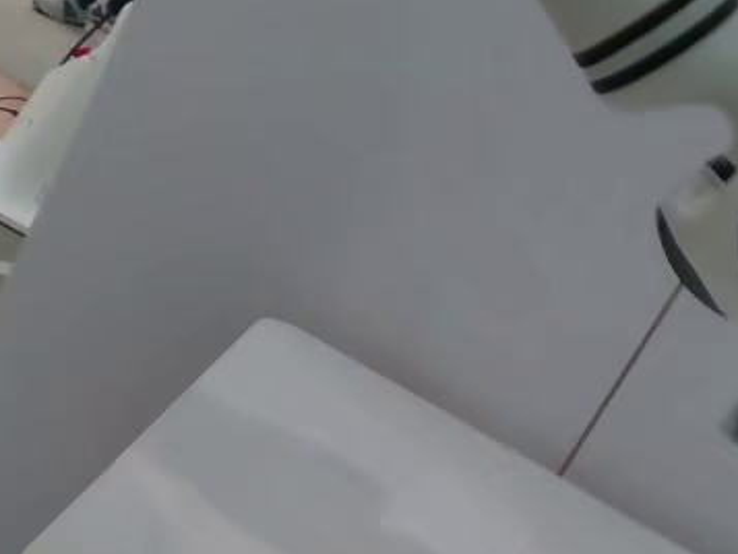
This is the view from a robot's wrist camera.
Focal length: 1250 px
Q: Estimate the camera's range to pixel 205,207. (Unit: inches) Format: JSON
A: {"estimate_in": 30.8}
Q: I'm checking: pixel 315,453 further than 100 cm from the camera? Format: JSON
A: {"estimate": false}
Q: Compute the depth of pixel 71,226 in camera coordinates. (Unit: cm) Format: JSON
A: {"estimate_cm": 80.1}
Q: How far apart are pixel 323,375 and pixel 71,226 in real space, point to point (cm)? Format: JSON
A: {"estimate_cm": 19.9}
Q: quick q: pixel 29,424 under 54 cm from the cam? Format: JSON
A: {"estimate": false}
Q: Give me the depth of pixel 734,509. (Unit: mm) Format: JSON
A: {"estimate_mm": 772}
